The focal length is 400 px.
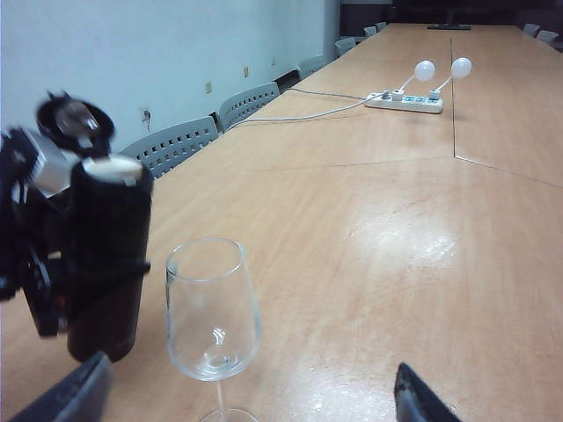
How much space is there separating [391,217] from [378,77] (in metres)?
1.479

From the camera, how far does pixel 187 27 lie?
3349 mm

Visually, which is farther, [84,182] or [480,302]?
[480,302]

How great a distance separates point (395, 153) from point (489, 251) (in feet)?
1.602

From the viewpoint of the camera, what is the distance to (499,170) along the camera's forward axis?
1005mm

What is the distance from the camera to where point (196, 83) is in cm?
360.3

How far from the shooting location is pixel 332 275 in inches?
25.36

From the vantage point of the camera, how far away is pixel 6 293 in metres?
0.298

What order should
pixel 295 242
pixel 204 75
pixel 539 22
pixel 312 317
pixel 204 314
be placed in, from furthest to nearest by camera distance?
pixel 539 22 → pixel 204 75 → pixel 295 242 → pixel 312 317 → pixel 204 314

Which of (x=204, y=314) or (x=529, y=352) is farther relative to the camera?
(x=529, y=352)

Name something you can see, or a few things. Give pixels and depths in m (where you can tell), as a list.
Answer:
- stemmed glass [213,309]
- thermos cup [106,255]: 0.333 m

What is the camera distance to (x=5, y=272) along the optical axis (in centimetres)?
29.5

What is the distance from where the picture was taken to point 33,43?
215.2cm

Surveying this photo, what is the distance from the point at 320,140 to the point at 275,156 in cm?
19.1

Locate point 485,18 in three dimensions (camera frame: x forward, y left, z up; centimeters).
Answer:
(474.0, -234.3, 226.6)

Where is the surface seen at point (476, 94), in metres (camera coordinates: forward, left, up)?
(1.726, -0.814, 0.495)

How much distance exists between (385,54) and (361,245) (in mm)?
2487

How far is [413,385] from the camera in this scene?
8.7 cm
